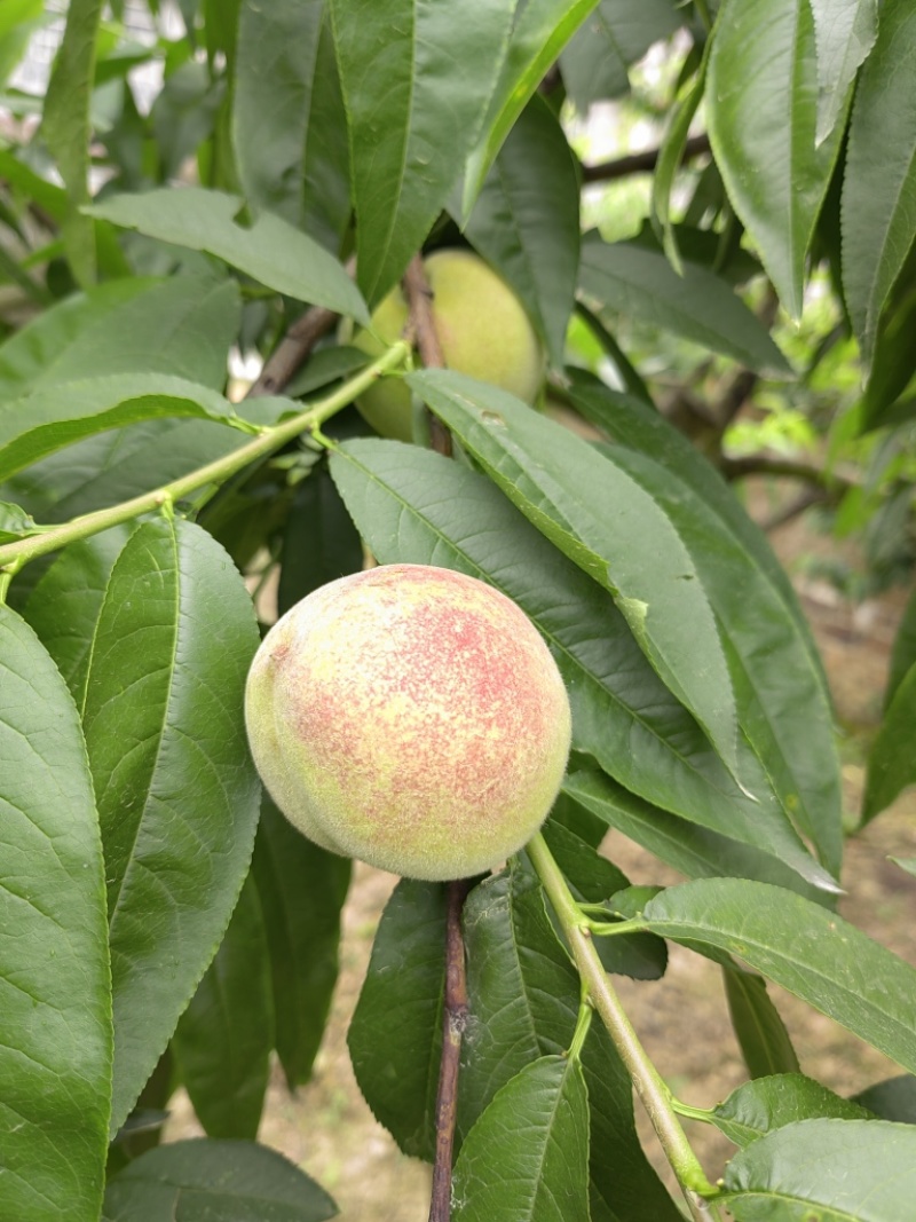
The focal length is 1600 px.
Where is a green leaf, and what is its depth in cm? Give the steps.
Pixel: (166, 775)
Endpoints: (112, 1132), (181, 521)
Size in the image = √((181 - 112)² + (1132 - 521)²) = 615 px
Physical size ≈ 11.9 cm
Depth = focal length · physical size / size in the image = 1600 · 11.9 / 615 = 31.0 cm
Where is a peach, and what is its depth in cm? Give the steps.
Pixel: (409, 722)
Endpoints: (268, 633), (551, 804)
Size in the image = √((551 - 268)² + (804 - 633)²) = 331 px
Physical size ≈ 6.2 cm
Depth = focal length · physical size / size in the image = 1600 · 6.2 / 331 = 30.0 cm
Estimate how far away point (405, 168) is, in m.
0.365
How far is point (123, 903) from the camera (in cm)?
30.4
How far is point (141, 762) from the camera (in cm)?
30.7
